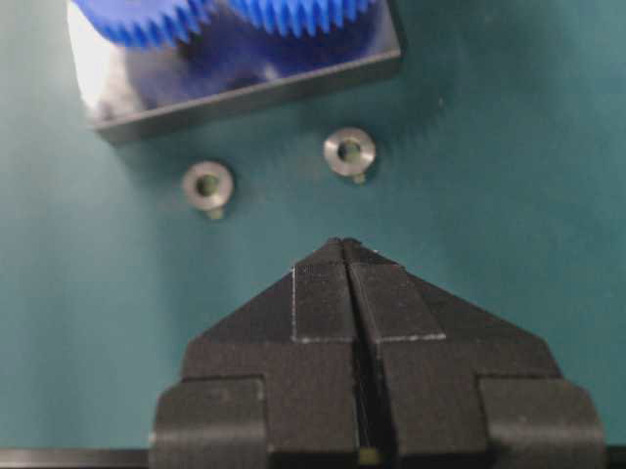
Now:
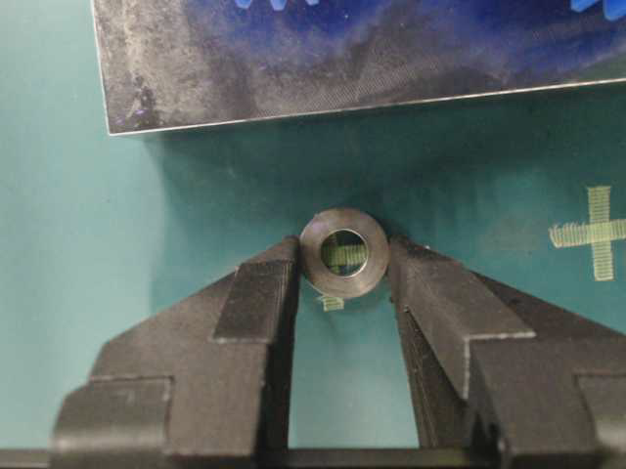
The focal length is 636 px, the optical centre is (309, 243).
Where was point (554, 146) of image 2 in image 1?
[319, 119]
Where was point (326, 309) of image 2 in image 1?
[212, 220]
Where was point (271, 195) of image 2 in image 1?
[177, 165]
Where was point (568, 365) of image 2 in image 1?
on the gripper
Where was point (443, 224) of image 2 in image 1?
[269, 166]
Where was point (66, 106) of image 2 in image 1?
[70, 137]
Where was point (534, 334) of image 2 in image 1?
on the gripper
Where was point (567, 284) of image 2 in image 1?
[341, 187]
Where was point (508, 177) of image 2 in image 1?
[298, 137]
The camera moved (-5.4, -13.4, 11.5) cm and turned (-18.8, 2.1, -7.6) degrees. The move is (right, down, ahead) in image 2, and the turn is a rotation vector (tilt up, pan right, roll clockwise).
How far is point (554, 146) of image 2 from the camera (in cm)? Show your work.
In image 1: (319, 119)
Lens distortion: small
Corrected for the turn = (319, 119) rotated by (18.8, -2.1, 7.6) degrees = (329, -120)
Parallax in y = -120 - 146 = -266 px
Pixels from centre = -120 - 243 = -363 px
Depth = (focal length * move down - pixels from centre * move ahead) / parallax = (636 * (-13.4) - (-363) * 11.5) / (-266) = (-8522.4 - (-4174.5)) / (-266) = -4347.9 / (-266) = 16.3 cm
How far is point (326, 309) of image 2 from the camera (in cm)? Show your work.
In image 1: (212, 220)
Lens distortion: small
Corrected for the turn = (212, 220) rotated by (18.8, -2.1, 7.6) degrees = (199, -16)
Parallax in y = -16 - 309 = -325 px
Pixels from centre = -16 - 243 = -259 px
Depth = (focal length * move down - pixels from centre * move ahead) / parallax = (636 * (-13.4) - (-259) * 11.5) / (-325) = (-8522.4 - (-2978.5)) / (-325) = -5543.9 / (-325) = 17.1 cm
